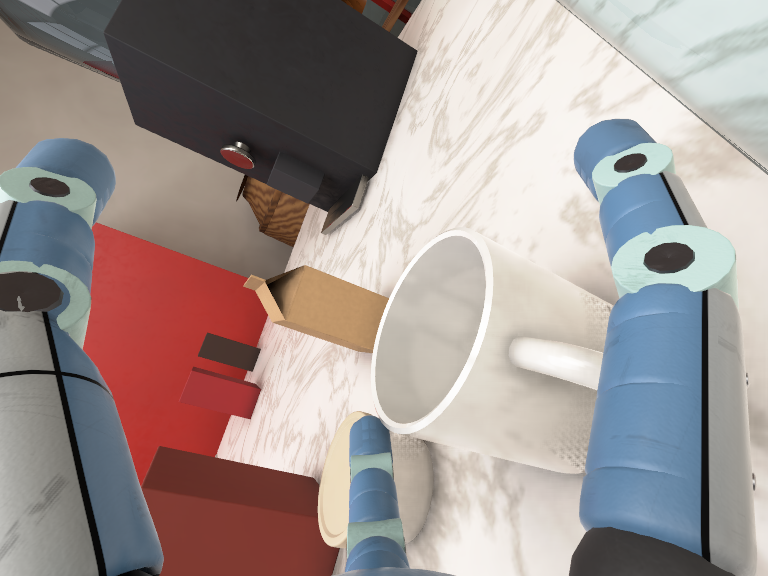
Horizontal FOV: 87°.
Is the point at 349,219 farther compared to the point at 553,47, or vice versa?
the point at 349,219

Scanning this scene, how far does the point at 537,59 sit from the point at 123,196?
239.5 cm

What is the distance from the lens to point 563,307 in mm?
157

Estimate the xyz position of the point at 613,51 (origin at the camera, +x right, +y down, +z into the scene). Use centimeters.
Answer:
(16.0, -16.4, 28.0)

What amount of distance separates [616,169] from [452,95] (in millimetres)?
515

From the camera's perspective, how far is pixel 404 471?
0.274m

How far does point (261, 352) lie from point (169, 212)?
4.535ft

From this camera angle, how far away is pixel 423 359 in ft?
0.736

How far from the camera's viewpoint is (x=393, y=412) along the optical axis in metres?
0.185

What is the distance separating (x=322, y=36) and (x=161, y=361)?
128.6 cm

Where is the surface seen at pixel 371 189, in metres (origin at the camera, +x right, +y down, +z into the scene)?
(-0.024, -0.189, 0.773)

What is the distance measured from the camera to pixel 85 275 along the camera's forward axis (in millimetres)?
77

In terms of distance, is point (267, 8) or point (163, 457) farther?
point (267, 8)

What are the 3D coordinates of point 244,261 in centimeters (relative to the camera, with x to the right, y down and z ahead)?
(-83.0, -15.8, 239.1)

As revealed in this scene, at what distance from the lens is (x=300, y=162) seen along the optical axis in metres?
0.825

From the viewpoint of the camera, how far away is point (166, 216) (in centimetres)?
224.9

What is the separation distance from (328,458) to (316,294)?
15.6cm

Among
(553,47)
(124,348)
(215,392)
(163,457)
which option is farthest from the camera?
(124,348)

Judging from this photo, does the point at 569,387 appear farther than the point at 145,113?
No

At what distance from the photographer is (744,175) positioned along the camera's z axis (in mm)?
172

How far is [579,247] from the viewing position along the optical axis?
0.242m

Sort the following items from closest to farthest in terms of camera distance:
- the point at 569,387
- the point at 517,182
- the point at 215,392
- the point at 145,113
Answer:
the point at 569,387
the point at 517,182
the point at 145,113
the point at 215,392

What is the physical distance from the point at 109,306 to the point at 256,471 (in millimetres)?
1342
